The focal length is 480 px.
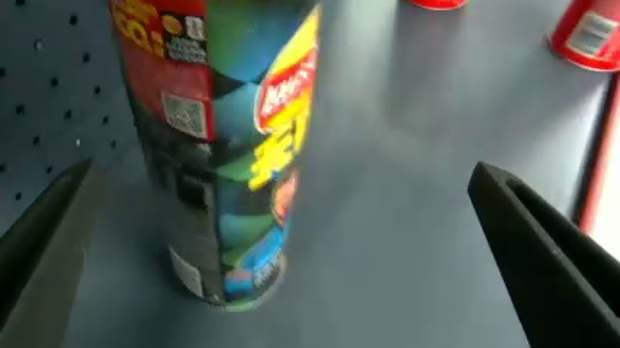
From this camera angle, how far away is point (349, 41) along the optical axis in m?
0.452

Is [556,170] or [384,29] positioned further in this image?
[384,29]

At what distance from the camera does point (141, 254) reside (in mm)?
289

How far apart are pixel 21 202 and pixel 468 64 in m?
0.375

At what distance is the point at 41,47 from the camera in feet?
0.801

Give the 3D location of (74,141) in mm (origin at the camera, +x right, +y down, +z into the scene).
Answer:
(-152, -21, 296)

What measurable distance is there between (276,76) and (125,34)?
0.047m

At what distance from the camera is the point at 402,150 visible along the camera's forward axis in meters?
0.368

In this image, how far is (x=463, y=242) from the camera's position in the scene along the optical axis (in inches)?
12.54

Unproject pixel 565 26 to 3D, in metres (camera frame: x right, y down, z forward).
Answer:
(0.219, -0.127, 0.447)

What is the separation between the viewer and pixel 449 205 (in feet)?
1.110

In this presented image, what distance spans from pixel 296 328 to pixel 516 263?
18.0cm

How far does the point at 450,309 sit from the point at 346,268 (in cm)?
6.4

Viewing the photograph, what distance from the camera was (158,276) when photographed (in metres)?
0.282

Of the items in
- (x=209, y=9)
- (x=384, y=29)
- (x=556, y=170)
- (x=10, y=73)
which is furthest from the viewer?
(x=384, y=29)

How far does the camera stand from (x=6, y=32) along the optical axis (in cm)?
22.2

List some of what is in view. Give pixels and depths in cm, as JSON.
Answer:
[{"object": "can", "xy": [224, 116], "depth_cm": 15.3}]

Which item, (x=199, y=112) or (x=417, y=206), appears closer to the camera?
(x=199, y=112)
